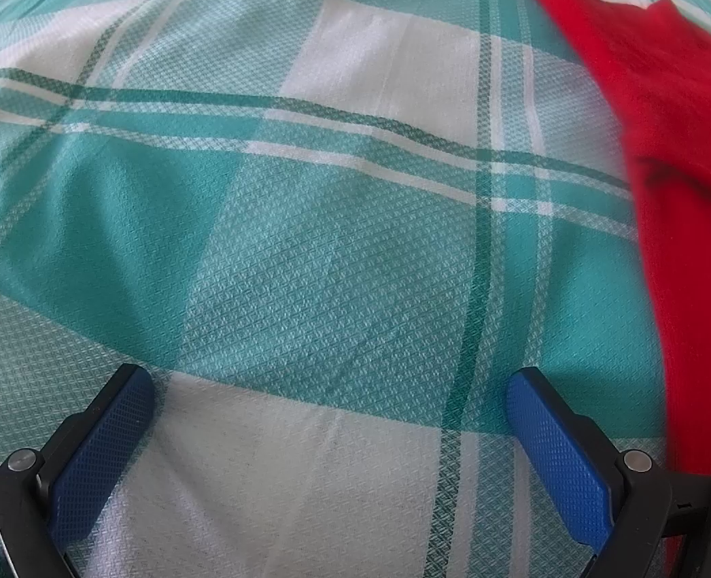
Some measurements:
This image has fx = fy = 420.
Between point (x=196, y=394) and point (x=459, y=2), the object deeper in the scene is point (x=459, y=2).
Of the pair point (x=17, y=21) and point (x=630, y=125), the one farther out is point (x=17, y=21).
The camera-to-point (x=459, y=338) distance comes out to 10cm.
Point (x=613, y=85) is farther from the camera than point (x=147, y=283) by 4cm.
